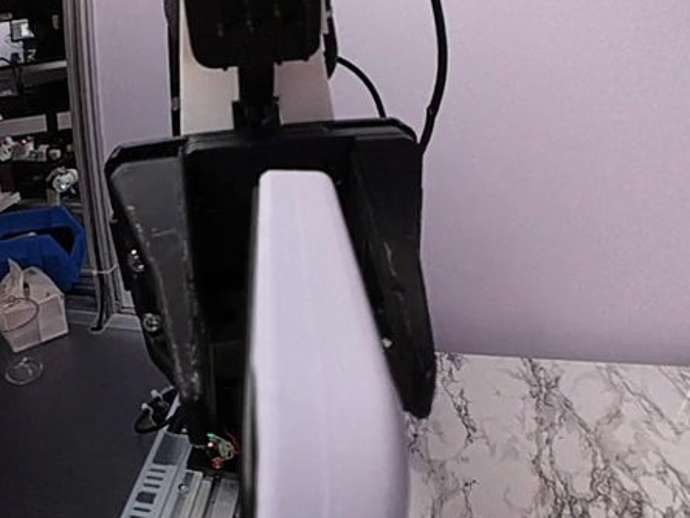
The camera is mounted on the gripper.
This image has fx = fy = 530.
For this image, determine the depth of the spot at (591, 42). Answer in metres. That's 0.628 metres.
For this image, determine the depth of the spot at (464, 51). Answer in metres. That's 0.644 metres.
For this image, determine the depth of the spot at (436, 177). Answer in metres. That's 0.709 metres.
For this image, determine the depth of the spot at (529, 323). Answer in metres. That's 0.784 metres.
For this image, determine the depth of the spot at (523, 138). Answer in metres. That's 0.686 metres.
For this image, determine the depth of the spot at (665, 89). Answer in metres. That's 0.645 metres.
